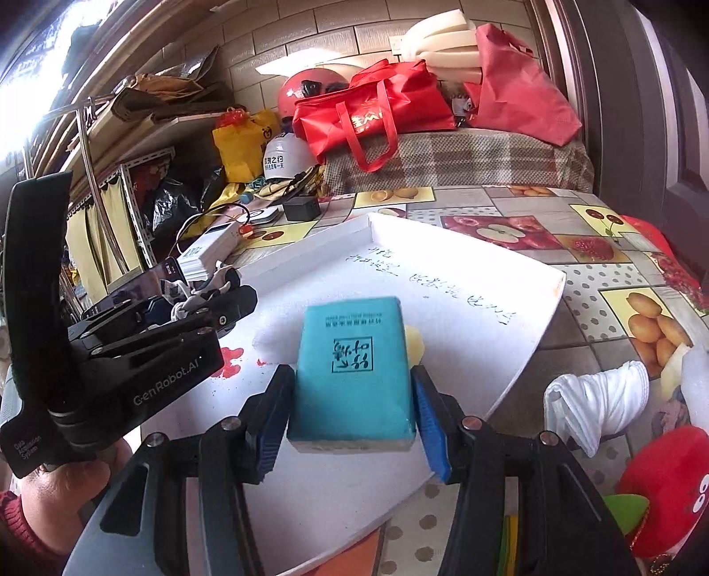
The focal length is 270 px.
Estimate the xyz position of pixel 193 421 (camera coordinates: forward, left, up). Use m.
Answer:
(0.165, 0.117, -0.090)

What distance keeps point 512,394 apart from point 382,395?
4.29 inches

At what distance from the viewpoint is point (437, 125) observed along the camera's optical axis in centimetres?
55.8

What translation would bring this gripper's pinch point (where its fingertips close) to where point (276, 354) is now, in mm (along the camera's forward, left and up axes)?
(83, 61, -6)

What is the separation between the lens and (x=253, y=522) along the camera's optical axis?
4.14 inches

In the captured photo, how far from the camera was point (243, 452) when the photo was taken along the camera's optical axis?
6.7 centimetres

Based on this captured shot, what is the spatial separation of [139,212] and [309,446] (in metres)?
1.121

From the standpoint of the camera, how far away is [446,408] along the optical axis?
0.085m

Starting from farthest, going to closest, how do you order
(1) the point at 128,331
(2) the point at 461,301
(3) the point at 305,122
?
1. (3) the point at 305,122
2. (2) the point at 461,301
3. (1) the point at 128,331

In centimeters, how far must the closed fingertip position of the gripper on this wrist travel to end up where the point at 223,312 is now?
7.8

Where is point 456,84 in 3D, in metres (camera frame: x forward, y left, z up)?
(0.566, -0.306, 0.631)

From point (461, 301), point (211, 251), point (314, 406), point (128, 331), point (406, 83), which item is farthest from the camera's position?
point (406, 83)

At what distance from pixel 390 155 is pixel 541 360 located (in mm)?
558

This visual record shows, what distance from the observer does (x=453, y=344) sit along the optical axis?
190mm

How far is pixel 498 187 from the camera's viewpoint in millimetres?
467

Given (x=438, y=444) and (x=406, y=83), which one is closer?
(x=438, y=444)

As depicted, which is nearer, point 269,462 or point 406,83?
point 269,462

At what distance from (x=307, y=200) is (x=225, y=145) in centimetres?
50.5

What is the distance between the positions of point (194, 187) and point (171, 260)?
0.792m

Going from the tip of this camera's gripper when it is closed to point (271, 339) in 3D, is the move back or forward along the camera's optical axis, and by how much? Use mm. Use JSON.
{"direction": "forward", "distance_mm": 100}

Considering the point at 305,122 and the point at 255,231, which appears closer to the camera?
the point at 255,231

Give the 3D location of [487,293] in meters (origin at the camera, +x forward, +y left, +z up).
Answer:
(0.228, -0.124, 0.006)

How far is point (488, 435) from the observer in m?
0.068

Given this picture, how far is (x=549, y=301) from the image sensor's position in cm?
18.2

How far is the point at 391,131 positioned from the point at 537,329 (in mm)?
534

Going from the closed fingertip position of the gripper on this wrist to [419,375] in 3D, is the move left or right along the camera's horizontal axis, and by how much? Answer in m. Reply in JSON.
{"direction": "right", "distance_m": 0.026}

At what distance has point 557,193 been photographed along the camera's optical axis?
40.8 cm
